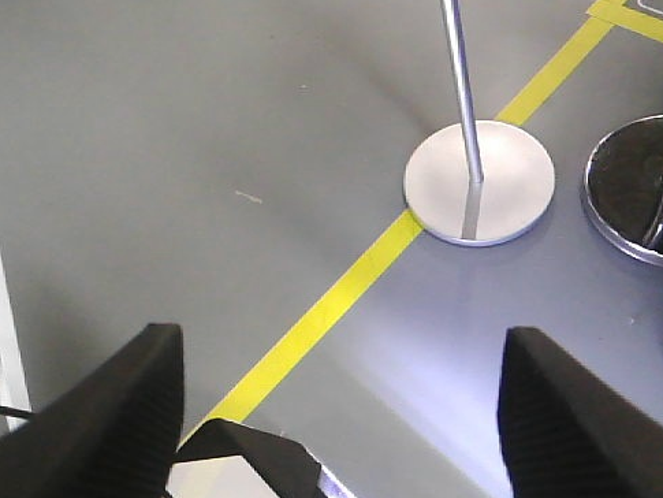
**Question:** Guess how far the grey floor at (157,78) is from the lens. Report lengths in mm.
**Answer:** 1665mm

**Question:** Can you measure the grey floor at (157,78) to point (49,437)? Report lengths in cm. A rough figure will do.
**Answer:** 169cm

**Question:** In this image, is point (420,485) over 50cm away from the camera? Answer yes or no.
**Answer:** yes

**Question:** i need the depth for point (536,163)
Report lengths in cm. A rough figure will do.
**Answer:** 121cm

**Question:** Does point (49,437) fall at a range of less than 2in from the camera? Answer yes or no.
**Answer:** no

